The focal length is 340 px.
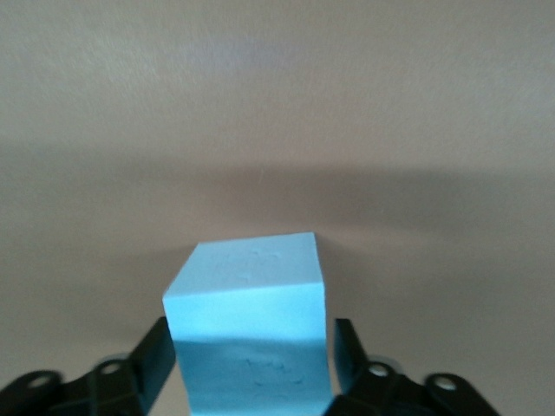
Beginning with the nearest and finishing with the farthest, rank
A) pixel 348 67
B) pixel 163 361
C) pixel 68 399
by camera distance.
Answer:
pixel 68 399
pixel 163 361
pixel 348 67

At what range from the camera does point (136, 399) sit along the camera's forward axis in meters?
0.092

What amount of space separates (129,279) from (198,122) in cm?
9.6

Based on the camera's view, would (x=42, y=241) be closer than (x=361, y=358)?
No

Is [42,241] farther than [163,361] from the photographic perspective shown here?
Yes

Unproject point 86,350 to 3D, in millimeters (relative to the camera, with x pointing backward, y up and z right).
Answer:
(-199, -85, -116)

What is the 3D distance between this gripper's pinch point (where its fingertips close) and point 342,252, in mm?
61

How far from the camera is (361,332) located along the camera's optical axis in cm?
19.5

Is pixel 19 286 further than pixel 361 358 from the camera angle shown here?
Yes

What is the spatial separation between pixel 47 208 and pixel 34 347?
3.49 inches

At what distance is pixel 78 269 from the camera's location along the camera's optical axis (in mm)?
187

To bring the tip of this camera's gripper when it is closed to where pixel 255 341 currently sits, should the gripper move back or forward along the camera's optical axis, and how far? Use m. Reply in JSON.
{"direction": "back", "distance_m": 0.035}

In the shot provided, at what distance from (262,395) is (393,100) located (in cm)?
14.7

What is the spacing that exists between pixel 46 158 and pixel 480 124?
0.730 feet

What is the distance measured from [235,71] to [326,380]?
0.143 m

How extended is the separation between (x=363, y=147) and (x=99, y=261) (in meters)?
0.156

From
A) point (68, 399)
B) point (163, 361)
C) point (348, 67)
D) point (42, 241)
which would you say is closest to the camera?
point (68, 399)

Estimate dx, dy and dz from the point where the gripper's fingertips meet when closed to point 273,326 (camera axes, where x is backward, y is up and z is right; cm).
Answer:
(3.7, 1.5, 0.8)

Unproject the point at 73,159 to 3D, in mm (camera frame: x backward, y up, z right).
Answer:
(-172, 26, -107)

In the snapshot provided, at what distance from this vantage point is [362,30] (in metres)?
0.158

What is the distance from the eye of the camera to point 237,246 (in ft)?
0.568

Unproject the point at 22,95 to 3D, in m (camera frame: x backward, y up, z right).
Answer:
(-0.165, 0.056, -0.127)

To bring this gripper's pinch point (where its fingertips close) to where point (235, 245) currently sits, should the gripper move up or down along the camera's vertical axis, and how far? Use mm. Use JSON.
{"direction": "up", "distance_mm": 41}

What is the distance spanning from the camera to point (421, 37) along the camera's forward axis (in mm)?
158

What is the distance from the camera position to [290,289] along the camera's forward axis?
124 millimetres

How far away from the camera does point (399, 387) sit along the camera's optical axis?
10.4 cm

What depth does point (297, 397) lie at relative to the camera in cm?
13.4
